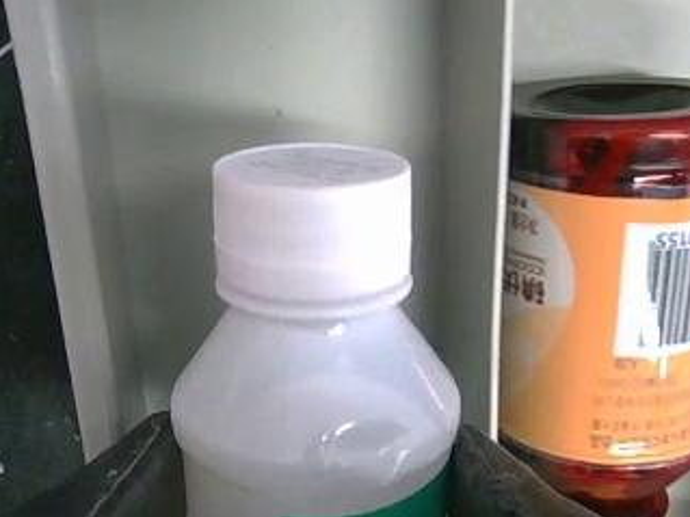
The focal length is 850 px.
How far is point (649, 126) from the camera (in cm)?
12.5
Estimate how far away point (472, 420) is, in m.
0.153
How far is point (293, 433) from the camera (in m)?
0.118
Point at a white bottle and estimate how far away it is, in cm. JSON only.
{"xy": [314, 403], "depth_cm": 11.8}
